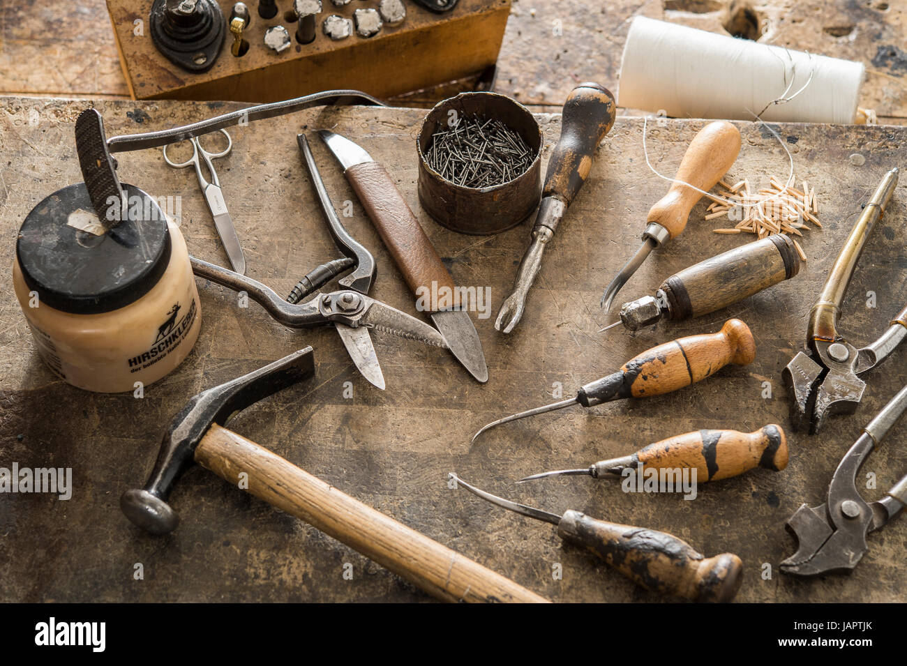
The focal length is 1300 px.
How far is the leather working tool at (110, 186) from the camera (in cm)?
72.9
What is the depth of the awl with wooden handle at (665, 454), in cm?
74.2
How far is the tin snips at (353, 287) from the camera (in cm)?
79.1
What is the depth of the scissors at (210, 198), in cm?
84.5
